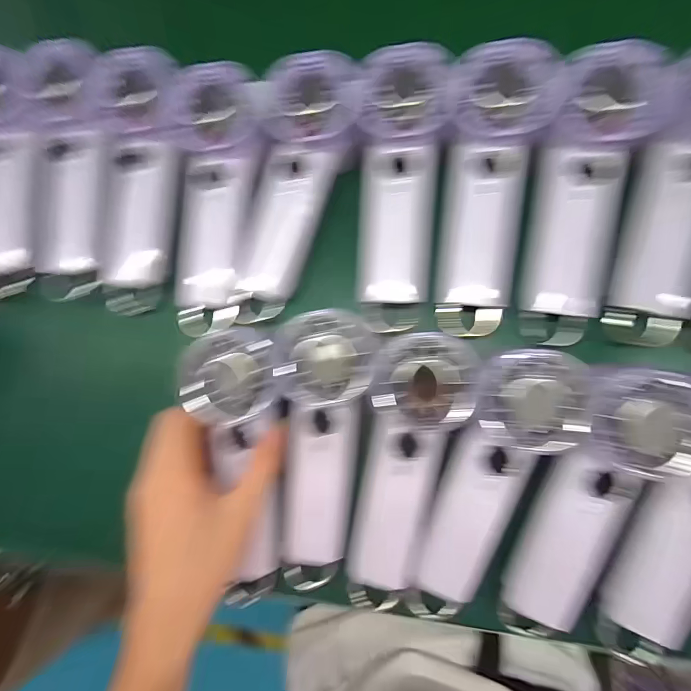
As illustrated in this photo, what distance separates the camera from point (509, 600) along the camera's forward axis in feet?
0.81

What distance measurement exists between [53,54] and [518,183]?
37.7cm

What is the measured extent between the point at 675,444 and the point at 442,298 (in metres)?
0.16

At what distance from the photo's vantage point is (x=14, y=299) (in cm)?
34.4

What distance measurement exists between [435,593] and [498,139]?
1.031ft

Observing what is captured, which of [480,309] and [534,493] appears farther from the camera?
[480,309]

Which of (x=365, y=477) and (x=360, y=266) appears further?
(x=360, y=266)

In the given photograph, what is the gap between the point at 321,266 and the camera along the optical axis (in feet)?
1.04

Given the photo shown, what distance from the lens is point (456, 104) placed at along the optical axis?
251mm

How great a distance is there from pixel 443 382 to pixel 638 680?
3.422 ft

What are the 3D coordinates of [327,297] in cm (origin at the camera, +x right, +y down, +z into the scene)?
(-1.5, -4.2, 31.9)

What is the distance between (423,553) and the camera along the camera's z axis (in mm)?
252

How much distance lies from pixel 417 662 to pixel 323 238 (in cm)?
36.4

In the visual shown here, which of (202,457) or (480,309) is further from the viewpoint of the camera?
(480,309)

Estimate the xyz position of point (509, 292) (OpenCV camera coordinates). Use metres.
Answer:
(0.121, -0.039, 0.272)

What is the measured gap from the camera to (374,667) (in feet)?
1.00

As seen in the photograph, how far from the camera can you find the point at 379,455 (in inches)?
9.90

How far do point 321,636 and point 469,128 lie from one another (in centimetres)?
45.4

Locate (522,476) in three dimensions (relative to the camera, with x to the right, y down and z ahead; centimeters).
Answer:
(11.5, 8.5, 24.0)

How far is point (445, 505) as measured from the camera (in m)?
0.25

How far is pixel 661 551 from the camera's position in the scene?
23.4 centimetres
